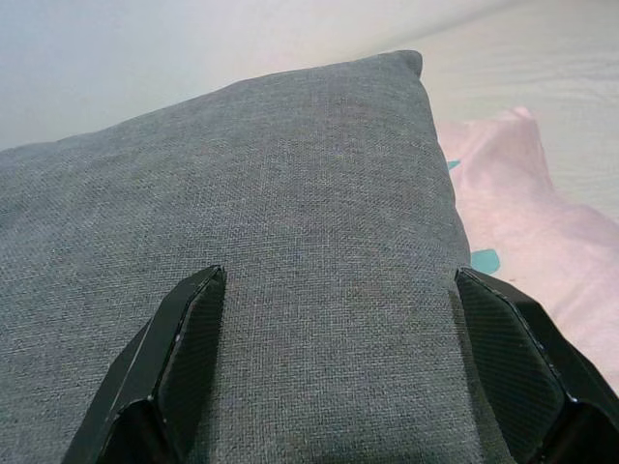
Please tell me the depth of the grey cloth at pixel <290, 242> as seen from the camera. 4.9 in
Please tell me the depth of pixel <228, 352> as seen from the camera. 4.1 in
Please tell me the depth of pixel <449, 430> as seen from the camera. 3.5 in
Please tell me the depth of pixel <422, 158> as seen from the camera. 6.3 in
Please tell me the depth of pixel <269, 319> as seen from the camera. 4.3 in
